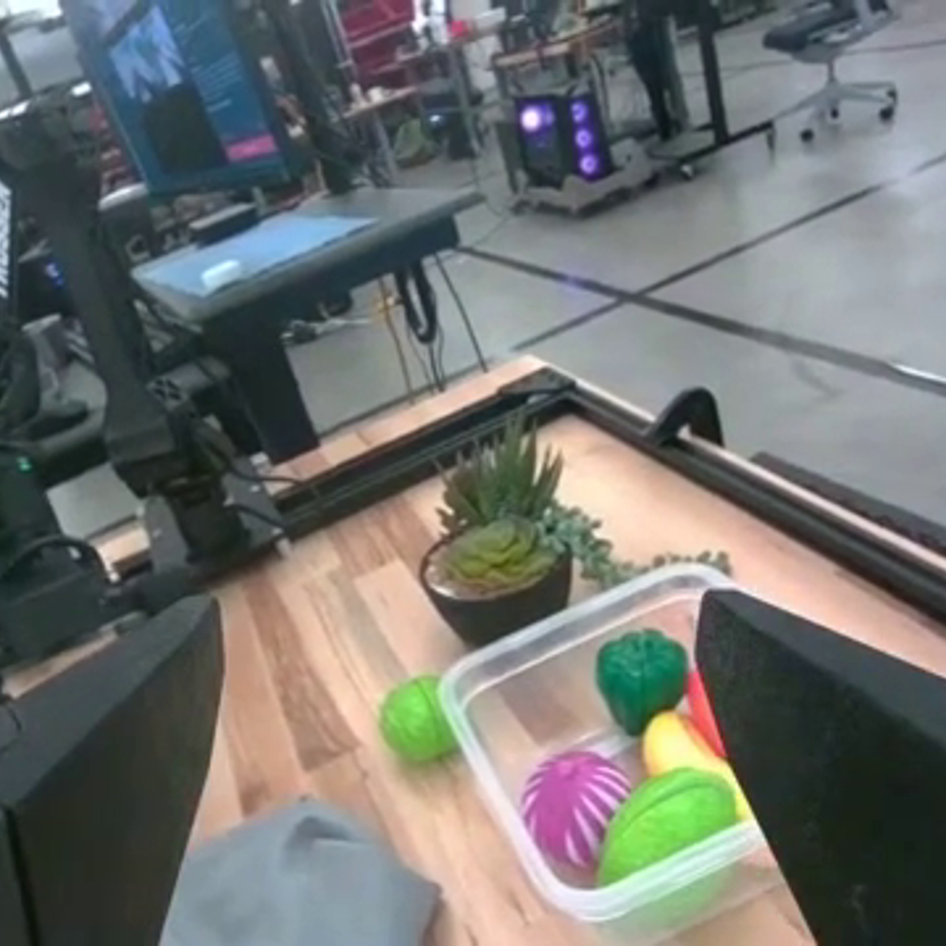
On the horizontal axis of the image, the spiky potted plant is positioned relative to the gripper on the right.
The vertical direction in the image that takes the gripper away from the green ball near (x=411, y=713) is up.
